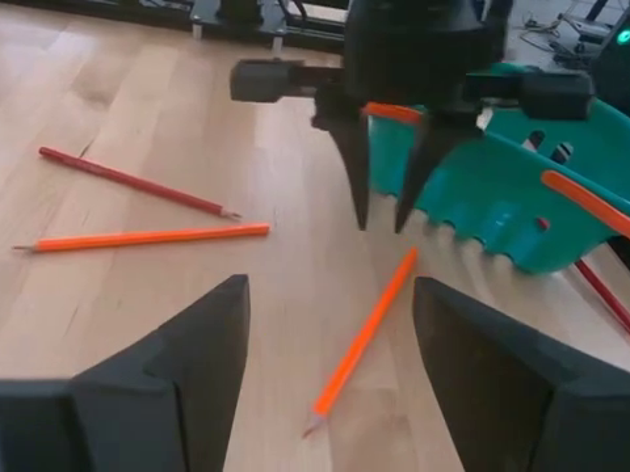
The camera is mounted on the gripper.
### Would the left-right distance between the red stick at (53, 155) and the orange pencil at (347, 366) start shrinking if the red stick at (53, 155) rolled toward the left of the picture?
No.

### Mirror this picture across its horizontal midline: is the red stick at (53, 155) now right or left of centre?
Left.

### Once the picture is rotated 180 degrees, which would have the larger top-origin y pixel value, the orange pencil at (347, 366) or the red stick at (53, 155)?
The red stick.

